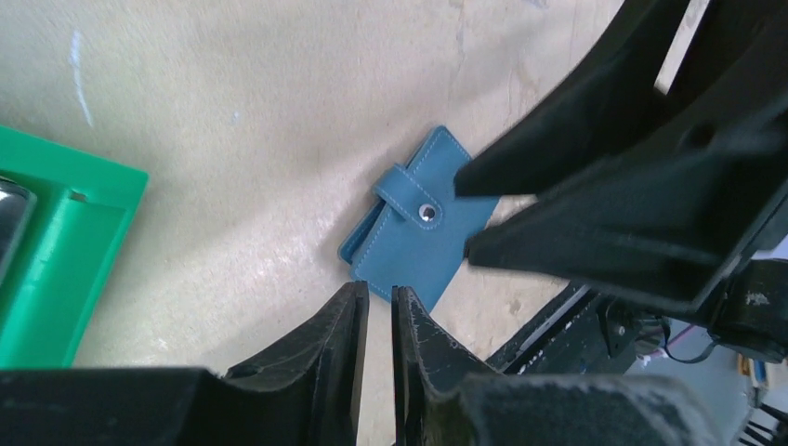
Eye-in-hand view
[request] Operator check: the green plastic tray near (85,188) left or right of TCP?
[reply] left
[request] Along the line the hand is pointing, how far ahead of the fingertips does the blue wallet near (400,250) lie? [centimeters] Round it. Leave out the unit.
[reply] 6
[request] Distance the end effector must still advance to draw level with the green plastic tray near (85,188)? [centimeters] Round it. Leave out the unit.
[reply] 1
